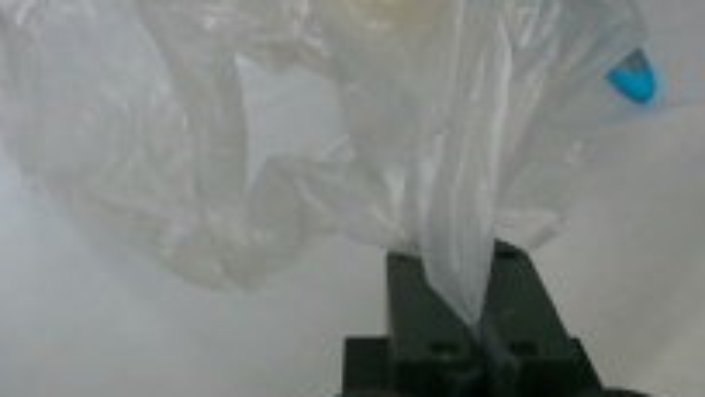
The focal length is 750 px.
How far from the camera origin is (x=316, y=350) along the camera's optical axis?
0.711 feet

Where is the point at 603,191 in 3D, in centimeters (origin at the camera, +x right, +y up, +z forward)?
(8.1, 0.2, 23.8)

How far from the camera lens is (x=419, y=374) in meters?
0.082

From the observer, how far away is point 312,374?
8.34 inches

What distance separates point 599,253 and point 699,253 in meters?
0.029

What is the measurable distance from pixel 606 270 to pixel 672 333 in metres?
0.026

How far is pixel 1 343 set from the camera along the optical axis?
9.44 inches

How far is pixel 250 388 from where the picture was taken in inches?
8.36

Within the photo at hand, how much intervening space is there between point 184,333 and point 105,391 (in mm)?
28

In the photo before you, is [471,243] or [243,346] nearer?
[471,243]

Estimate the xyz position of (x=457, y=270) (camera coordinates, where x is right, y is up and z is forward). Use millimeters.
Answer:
(15, -11, 107)

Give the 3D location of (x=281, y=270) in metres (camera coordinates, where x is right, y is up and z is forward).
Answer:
(-0.022, -0.023, 0.238)

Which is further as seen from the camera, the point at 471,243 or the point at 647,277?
the point at 647,277

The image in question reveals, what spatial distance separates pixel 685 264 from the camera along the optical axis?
21.5 cm

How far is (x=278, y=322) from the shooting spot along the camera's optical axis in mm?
225

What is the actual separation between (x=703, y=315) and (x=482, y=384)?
0.148 m

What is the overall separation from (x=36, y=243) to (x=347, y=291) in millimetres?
117

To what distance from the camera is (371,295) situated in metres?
0.227

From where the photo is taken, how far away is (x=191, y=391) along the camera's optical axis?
215 millimetres
